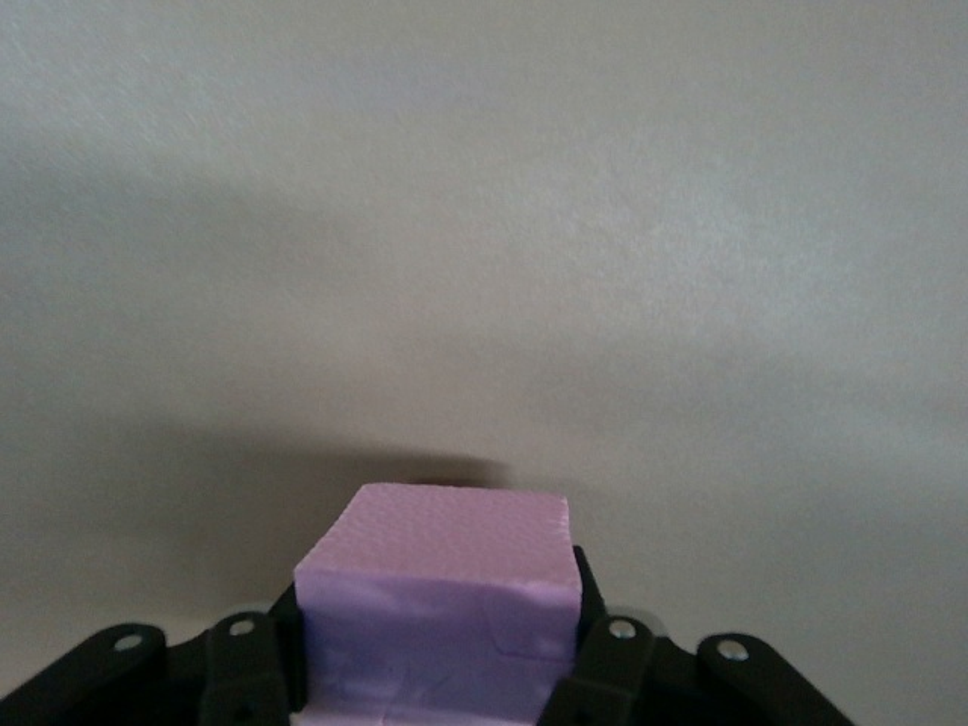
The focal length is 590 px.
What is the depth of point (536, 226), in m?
0.182
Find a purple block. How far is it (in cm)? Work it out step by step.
Position in the image: (439, 593)
Endpoints: (300, 605), (580, 605)
Size in the image = 580 − 300 = 280 px
Physical size ≈ 5.8 cm
Distance from the camera = focal length × physical size / size in the image = 590 × 5.8 / 280 = 12.2 cm
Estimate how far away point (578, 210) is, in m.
0.183
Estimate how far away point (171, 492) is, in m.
0.185
